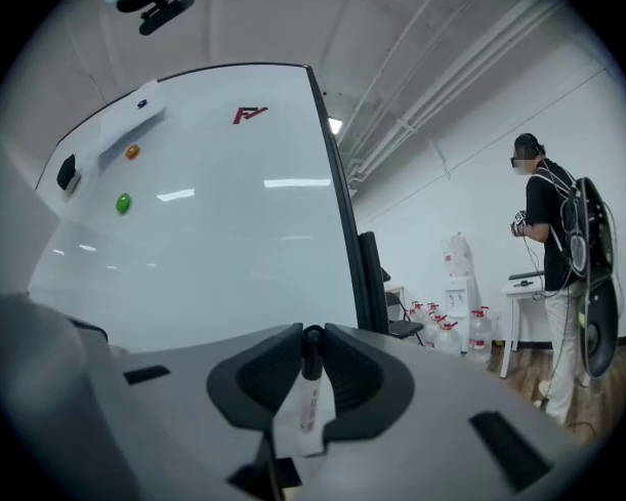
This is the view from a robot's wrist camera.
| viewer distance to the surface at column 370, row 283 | 189 millimetres. |
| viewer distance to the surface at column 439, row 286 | 1751 millimetres. |
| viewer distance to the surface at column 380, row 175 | 2765 millimetres. |
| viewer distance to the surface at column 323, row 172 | 222 millimetres. |
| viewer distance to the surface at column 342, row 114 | 2156 millimetres. |
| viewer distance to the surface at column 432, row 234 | 1877 millimetres. |
